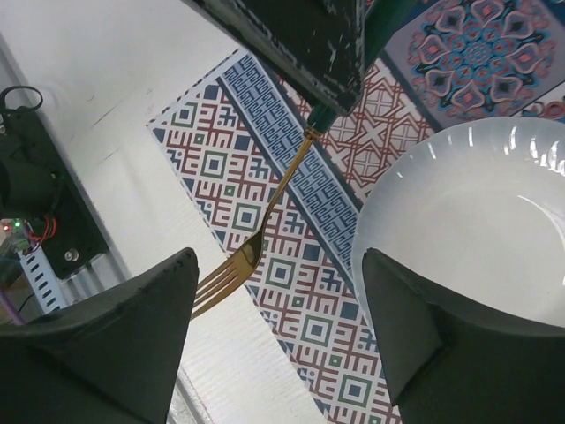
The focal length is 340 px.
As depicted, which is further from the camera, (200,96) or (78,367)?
(200,96)

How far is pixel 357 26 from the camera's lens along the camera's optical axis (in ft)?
0.393

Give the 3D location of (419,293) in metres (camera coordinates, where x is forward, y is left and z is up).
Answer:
(0.093, -0.037, -0.021)

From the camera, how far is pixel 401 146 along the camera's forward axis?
29.5 centimetres

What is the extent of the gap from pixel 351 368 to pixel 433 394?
0.245 m

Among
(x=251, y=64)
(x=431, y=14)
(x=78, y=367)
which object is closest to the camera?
(x=78, y=367)

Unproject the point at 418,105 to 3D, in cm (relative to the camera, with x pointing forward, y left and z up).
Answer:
(29.2, -11.5, 9.3)

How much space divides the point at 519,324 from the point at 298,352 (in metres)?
0.270

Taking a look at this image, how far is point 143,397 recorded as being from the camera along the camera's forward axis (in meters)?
0.092

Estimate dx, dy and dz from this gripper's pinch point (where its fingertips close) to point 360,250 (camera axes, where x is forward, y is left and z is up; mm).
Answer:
(116, -61, -10)

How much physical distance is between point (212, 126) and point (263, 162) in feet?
0.215

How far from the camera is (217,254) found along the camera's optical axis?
0.337 meters

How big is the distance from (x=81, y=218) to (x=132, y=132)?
11.0 centimetres

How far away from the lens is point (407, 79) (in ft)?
0.963

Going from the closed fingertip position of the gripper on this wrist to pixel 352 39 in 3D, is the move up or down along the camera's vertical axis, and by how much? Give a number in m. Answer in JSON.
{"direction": "up", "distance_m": 0.080}

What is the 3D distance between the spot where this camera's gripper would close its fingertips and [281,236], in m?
0.171

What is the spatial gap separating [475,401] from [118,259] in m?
0.370

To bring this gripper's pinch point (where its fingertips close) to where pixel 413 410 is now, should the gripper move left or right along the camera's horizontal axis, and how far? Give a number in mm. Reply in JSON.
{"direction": "right", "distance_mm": 37}

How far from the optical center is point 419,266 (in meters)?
0.282

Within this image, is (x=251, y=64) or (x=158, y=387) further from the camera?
(x=251, y=64)

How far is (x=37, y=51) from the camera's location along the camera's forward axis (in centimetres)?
39.5

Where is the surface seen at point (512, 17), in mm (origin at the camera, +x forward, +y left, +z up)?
(275, -185, 159)

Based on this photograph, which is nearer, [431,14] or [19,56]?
[431,14]

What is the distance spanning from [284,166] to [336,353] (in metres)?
0.176

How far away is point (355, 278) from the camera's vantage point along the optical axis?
265 mm

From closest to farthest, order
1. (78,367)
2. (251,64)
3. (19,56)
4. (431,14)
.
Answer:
(78,367), (431,14), (251,64), (19,56)

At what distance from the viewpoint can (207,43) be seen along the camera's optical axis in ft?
1.120
